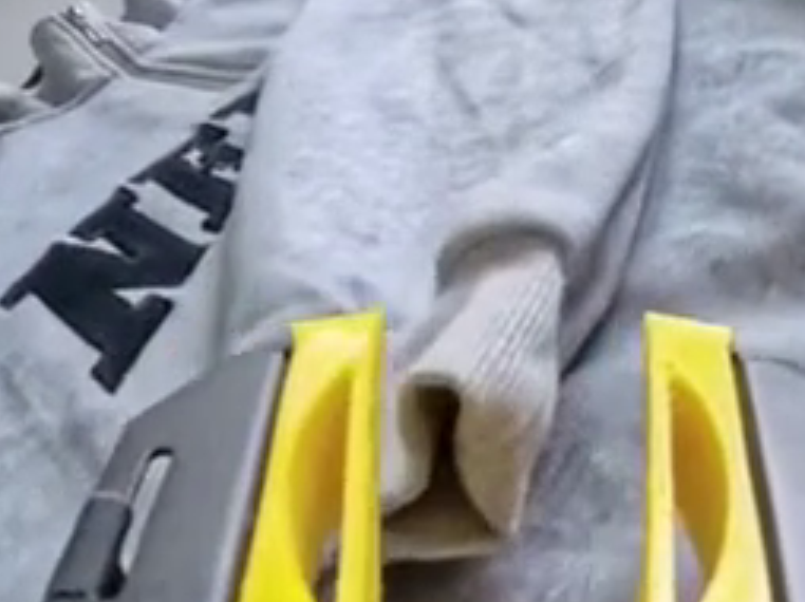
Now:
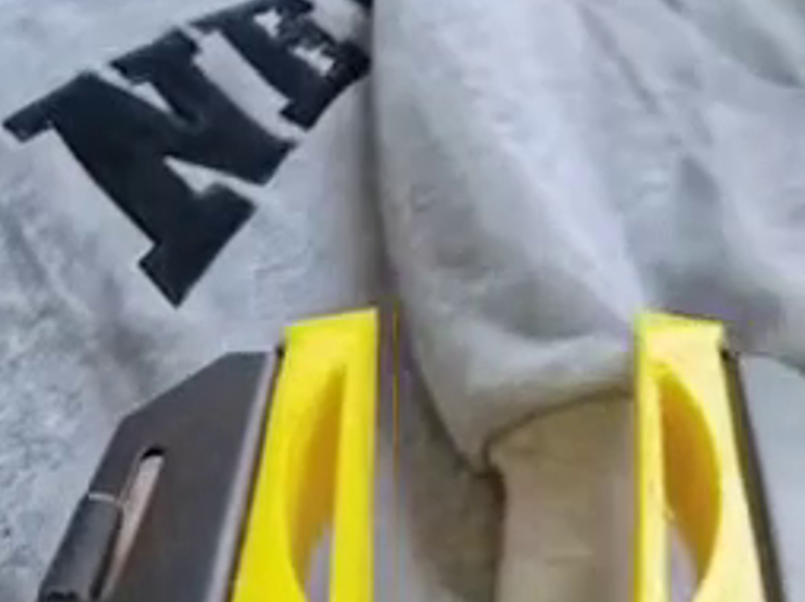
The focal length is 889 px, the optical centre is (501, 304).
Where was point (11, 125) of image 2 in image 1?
[3, 301]
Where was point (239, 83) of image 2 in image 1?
[170, 214]
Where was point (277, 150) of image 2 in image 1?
[195, 255]
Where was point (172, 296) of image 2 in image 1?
[111, 388]
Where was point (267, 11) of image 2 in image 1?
[192, 148]
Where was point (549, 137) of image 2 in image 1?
[389, 168]
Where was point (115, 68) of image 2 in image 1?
[75, 233]
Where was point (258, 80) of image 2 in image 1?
[184, 206]
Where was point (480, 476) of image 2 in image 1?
hidden
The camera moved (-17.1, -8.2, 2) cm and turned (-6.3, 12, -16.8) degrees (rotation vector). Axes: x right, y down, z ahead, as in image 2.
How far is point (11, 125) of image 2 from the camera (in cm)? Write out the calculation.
Same point in image 1: (3, 301)
Lens distortion: too large to triangulate
Depth by eye ≈ 51.2 cm
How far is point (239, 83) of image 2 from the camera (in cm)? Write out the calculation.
Same point in image 1: (170, 214)
Lens distortion: too large to triangulate
Depth by eye ≈ 55.9 cm
